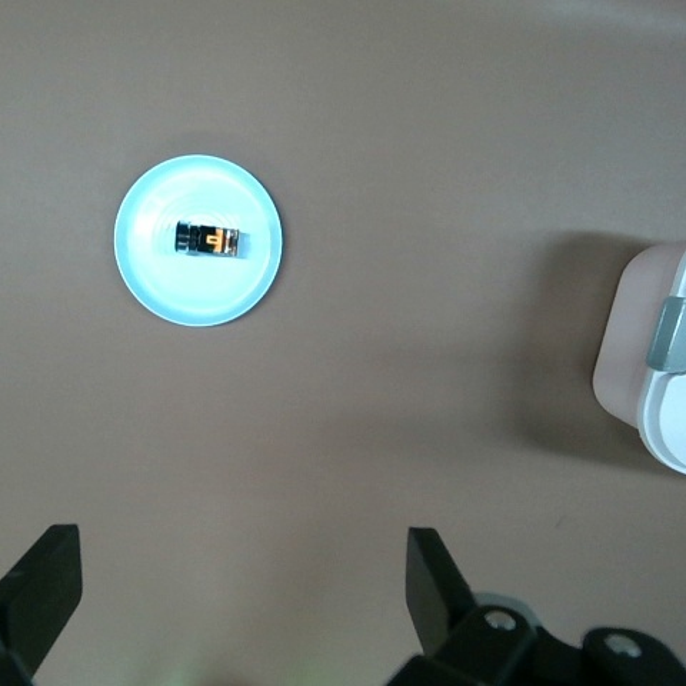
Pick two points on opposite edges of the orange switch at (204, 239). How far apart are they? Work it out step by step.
True size ≈ 6.7 cm
Edge pixels: (174, 236), (237, 244)
Size in pixels = √((237 − 174)² + (244 − 236)²) = 64 px
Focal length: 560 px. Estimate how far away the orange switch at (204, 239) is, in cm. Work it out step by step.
Distance from the camera = focal length × true size / size in pixels = 560 × 6.7 / 64 = 58.6 cm
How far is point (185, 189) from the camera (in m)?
0.61
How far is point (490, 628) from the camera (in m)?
0.10
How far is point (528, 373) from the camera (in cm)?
63.9
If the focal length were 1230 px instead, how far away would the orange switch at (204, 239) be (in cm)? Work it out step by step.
Distance from the camera = focal length × true size / size in pixels = 1230 × 6.7 / 64 = 128.8 cm
